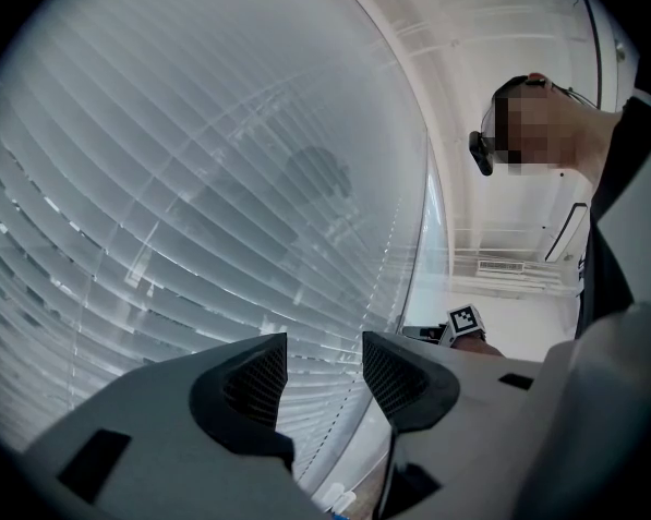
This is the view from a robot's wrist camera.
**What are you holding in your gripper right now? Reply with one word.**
Nothing

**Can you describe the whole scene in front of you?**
My two gripper jaws, with dark ridged pads, are in front of a large window covered by slatted blinds. On the right, a person in dark clothing is wearing a device on their head, and the view is turned so they appear sideways. Behind them are a white ceiling and pale walls, and a black-and-white square tag is visible near a hand.

**Tell me how far into the scene the blinds near (195, 195) sits, measured from the camera. Measure in meters. Tell me briefly.**
The depth is 0.114 meters.

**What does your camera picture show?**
It shows my open gripper in front of a window with slatted blinds, with a person wearing a head-mounted device off to the right.

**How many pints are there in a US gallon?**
There are eight pints in a US gallon.

